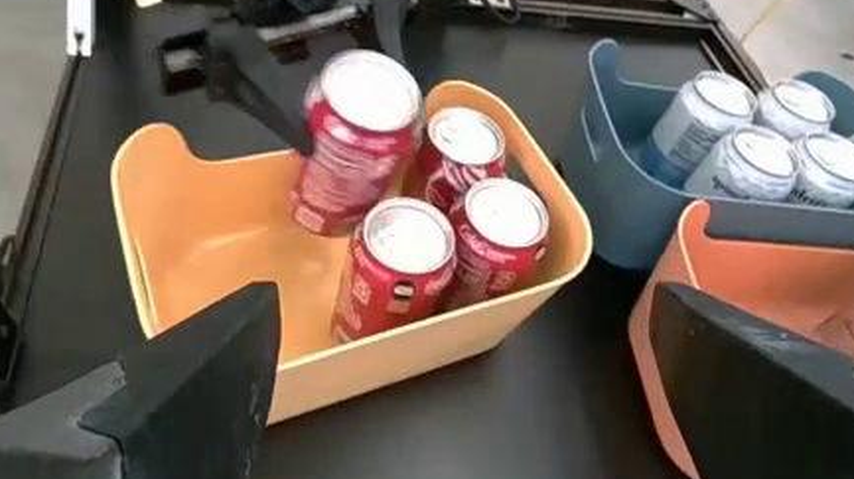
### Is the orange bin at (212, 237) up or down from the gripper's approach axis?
Down

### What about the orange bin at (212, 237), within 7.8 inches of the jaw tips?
No

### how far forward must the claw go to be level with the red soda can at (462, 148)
12.6 inches

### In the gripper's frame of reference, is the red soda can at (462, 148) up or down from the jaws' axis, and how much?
Down by 2.5 inches

